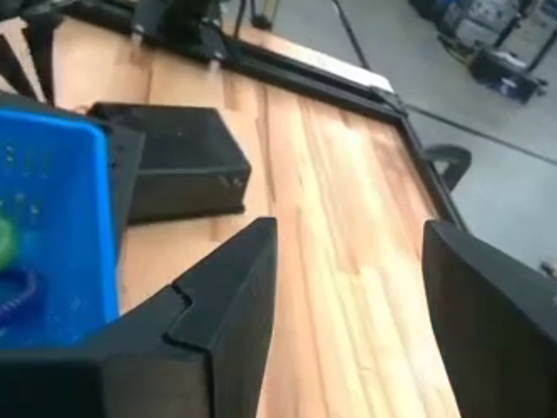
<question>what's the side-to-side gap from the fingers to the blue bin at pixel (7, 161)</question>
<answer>left 136 mm</answer>
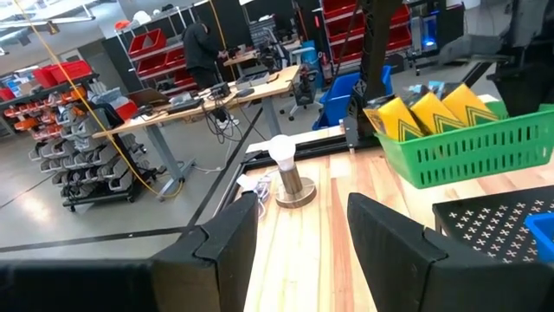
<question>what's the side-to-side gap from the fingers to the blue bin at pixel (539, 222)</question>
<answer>right 187 mm</answer>
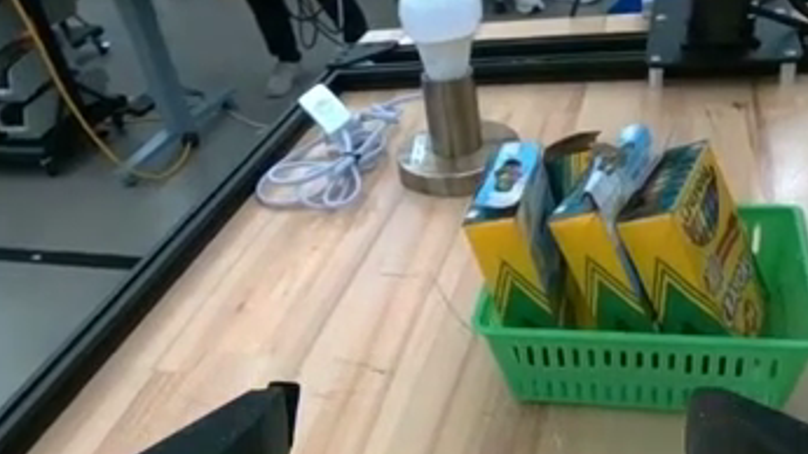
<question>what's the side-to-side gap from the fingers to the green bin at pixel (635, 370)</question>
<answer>right 85 mm</answer>
